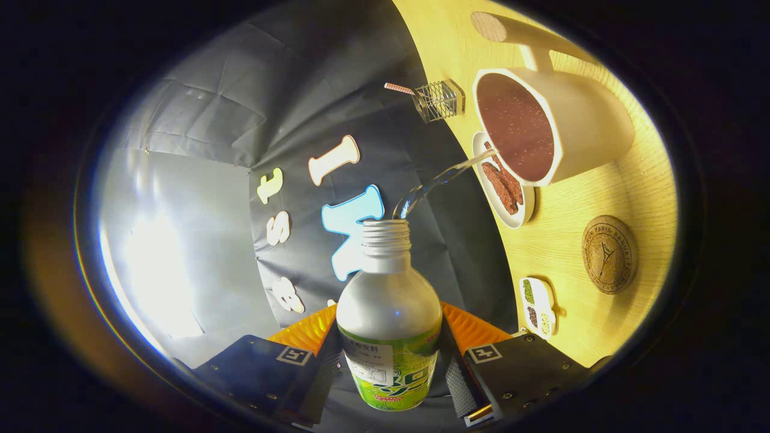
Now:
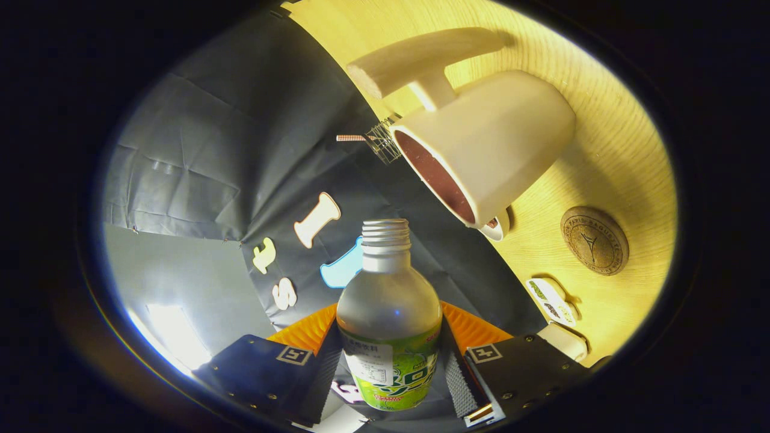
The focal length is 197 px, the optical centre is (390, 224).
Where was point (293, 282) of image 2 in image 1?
[291, 217]
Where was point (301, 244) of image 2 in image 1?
[310, 180]
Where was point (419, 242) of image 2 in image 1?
[429, 206]
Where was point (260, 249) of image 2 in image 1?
[267, 178]
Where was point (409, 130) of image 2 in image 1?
[515, 74]
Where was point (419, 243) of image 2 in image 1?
[428, 207]
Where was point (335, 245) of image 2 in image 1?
[344, 188]
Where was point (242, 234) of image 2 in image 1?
[255, 161]
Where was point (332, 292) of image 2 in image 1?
[327, 236]
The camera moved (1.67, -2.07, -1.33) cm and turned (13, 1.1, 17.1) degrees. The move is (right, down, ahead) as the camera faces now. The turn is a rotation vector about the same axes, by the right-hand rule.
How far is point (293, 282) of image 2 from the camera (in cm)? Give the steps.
Same point in image 1: (291, 217)
Lens distortion: too large to triangulate
Estimated depth ≈ 88.9 cm
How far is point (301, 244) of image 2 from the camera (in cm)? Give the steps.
Same point in image 1: (310, 180)
Lens distortion: too large to triangulate
Estimated depth ≈ 90.1 cm
